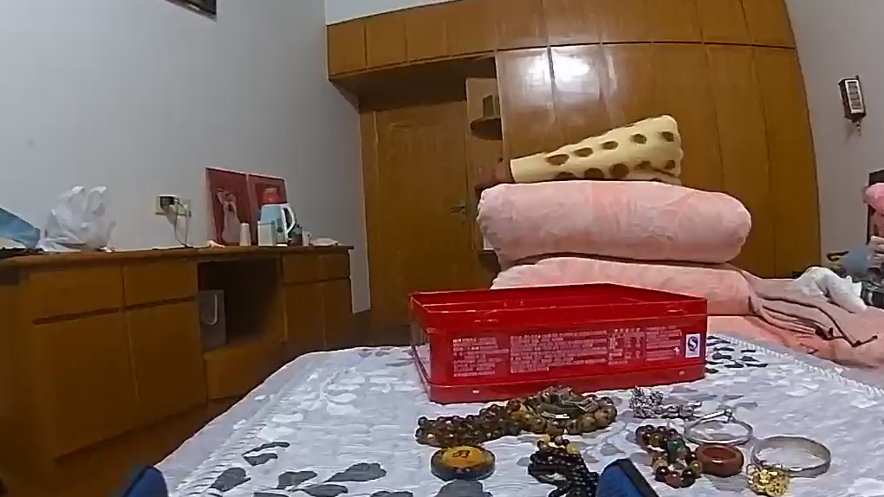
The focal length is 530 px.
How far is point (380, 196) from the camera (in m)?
4.364
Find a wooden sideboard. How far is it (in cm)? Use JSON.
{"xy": [155, 320], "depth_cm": 175.3}
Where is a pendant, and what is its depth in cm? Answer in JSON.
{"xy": [460, 460], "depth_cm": 26.1}
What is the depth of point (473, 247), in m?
4.083
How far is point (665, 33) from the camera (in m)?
2.950
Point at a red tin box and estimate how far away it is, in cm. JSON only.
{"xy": [559, 341], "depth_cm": 38.8}
